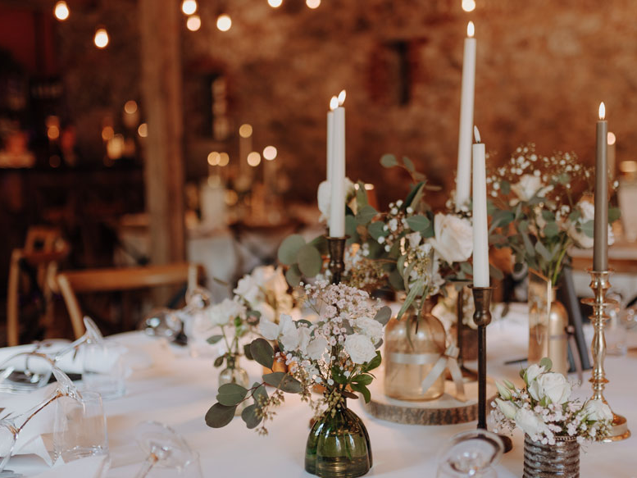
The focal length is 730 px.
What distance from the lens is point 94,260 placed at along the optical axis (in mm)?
5941

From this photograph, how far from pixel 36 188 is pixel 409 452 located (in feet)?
20.8

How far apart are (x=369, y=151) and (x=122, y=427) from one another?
5657mm

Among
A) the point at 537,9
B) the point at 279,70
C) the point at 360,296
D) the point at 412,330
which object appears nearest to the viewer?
the point at 360,296

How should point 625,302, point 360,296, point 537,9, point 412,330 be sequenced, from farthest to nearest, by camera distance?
1. point 537,9
2. point 625,302
3. point 412,330
4. point 360,296

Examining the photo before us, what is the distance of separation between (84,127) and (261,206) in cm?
333

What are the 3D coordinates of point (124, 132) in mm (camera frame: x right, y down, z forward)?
(-2149, -1179, 8166)

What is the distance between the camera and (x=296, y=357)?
0.97m

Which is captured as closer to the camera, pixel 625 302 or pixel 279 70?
pixel 625 302

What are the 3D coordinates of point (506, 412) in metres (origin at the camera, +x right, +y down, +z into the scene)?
(0.25, 0.23, 0.95)

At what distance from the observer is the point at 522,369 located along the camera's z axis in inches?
38.3

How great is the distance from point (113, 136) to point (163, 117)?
4.08 metres

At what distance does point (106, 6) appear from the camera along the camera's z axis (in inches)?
316

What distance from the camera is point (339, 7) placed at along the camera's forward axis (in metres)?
6.82

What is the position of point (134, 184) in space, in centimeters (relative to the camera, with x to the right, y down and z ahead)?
(-184, -55, 733)

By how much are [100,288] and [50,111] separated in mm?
7420

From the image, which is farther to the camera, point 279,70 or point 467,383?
point 279,70

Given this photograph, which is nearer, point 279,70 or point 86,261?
point 86,261

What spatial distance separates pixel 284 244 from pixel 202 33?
6.61 m

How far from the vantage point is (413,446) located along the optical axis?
113cm

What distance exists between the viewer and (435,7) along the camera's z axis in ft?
20.7

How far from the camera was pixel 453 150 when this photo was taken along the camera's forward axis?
21.3 ft

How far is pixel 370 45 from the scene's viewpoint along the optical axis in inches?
263
